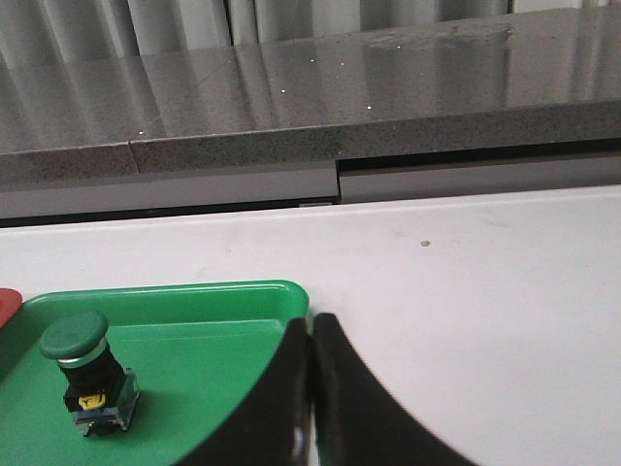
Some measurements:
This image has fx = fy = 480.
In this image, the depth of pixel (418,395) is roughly 12.3 inches.
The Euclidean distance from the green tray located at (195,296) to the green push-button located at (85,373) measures 4.9 inches.
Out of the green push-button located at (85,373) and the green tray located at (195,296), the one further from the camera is the green tray.
